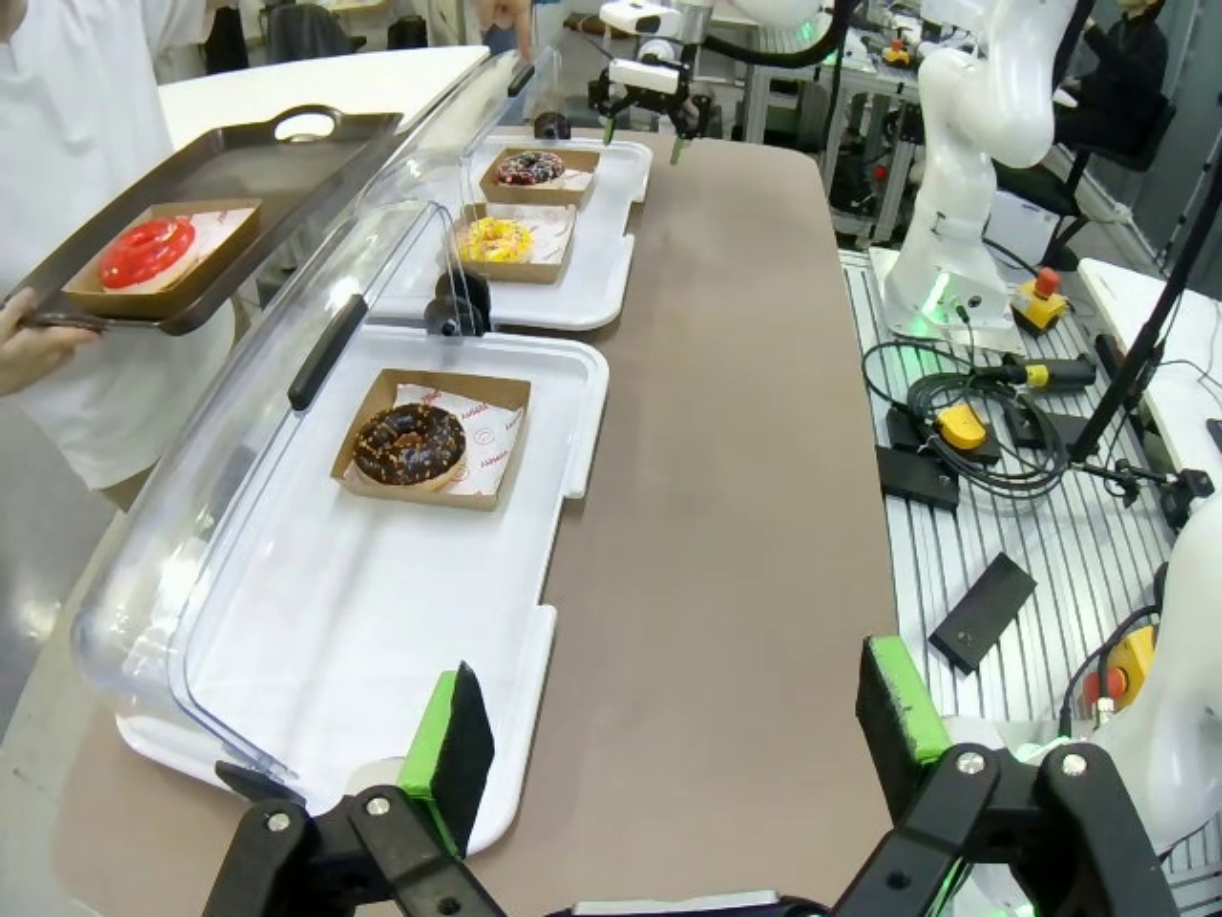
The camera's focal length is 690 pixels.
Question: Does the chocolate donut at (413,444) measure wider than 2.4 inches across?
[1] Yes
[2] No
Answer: [1] Yes

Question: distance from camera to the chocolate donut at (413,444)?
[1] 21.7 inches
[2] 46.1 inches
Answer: [1] 21.7 inches

